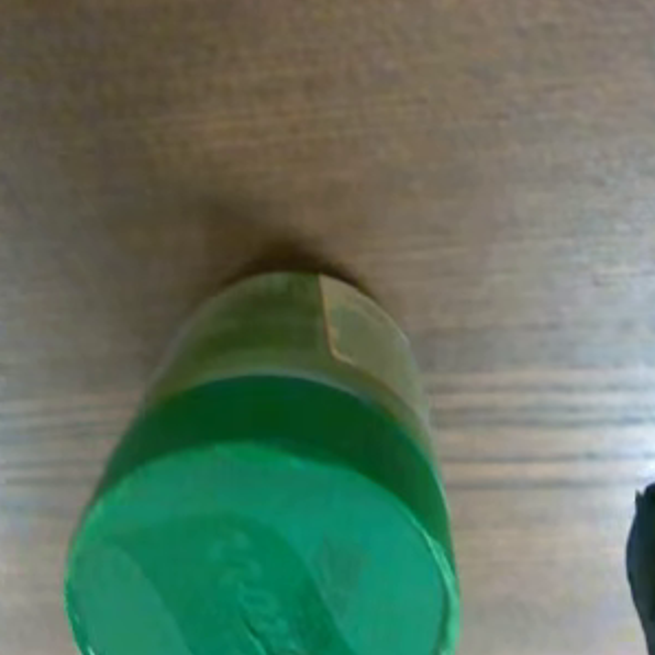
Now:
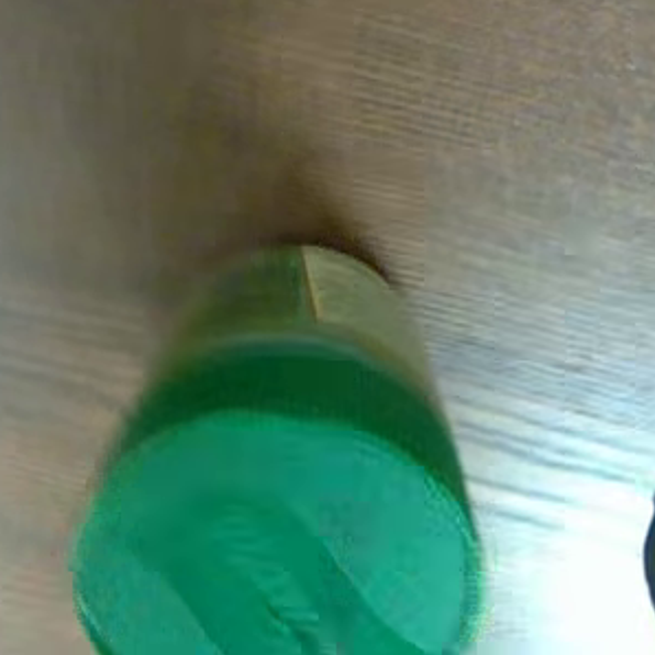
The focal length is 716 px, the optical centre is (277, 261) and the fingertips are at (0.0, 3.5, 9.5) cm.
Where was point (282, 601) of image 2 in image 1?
[266, 626]
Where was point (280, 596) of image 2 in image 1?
[265, 622]
